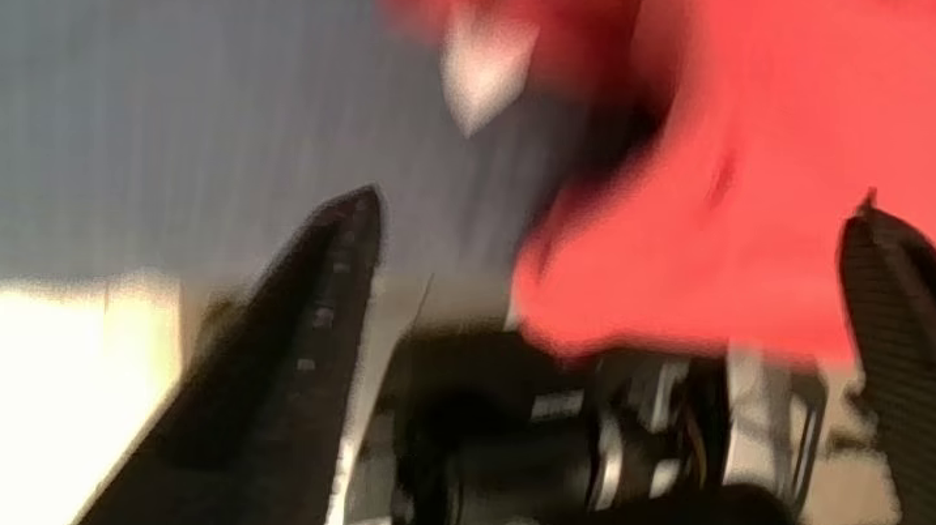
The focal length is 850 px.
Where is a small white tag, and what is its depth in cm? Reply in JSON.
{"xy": [486, 43], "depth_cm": 17.4}
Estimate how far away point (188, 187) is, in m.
0.175
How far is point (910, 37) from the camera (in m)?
0.213
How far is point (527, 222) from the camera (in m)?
0.217
